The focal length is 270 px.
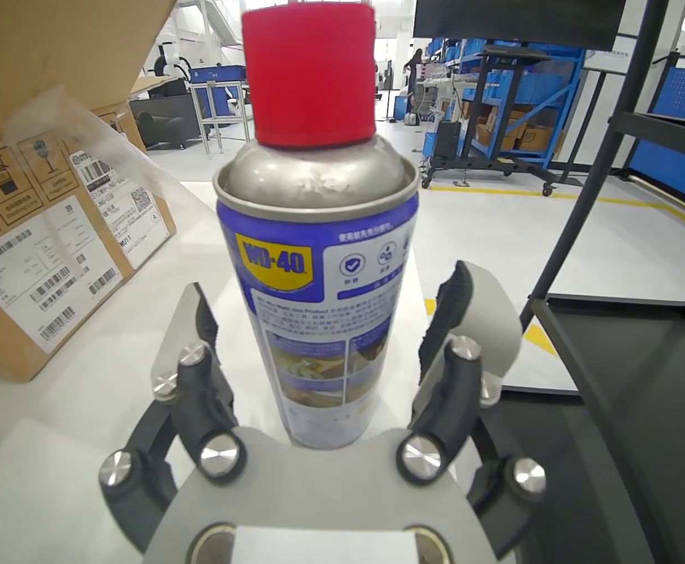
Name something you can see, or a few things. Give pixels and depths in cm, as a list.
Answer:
- can (313, 224): 6.3 cm

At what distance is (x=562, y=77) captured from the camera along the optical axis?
2318 mm

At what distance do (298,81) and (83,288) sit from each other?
0.286 m

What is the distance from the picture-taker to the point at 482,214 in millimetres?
1978

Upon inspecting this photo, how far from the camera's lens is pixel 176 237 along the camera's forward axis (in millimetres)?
347

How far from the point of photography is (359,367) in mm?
104

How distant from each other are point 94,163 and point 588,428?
1186 millimetres

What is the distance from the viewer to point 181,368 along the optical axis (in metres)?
0.076

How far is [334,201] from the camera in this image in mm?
63

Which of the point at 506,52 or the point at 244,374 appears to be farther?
the point at 506,52

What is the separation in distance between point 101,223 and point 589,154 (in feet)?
13.509

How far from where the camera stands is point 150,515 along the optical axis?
55 millimetres

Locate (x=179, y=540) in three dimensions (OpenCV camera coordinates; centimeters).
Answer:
(-3.0, 4.8, 4.4)

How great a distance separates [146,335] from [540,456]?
3.043 ft

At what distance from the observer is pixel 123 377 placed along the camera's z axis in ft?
0.634

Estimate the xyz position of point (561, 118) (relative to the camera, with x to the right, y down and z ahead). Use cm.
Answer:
(226.7, -169.1, 259.0)

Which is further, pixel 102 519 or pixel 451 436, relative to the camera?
pixel 102 519

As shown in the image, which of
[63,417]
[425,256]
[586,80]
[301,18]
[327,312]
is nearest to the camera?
[301,18]
